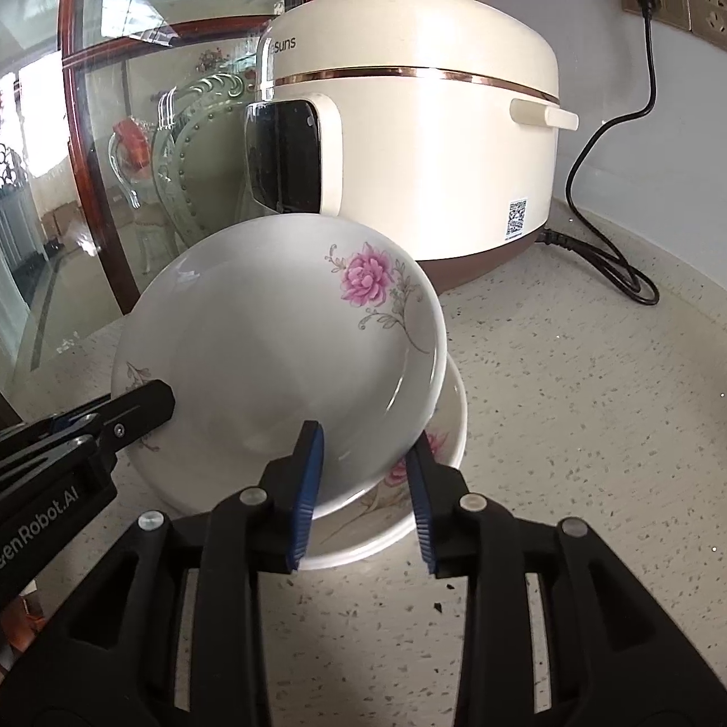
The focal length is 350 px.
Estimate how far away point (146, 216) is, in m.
0.56
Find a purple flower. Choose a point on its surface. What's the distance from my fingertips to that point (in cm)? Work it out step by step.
Where the fingertips would meet: at (366, 450), depth ≈ 12.9 cm
Purple flower: at (367, 278), depth ≈ 16.2 cm
Forward = object depth - fingertip depth = 16.2 - 12.9 = 3.3 cm
Right of the fingertips ≈ 0.1 cm
Down from the fingertips ≈ -7.3 cm
Distance = sqrt(forward^2 + right^2 + down^2) = sqrt(3.3^2 + 0.1^2 + (-7.3)^2) = 8.0 cm
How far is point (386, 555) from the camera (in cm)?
12.5
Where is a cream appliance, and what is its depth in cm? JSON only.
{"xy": [414, 119], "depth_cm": 15.3}
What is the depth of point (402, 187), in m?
0.18
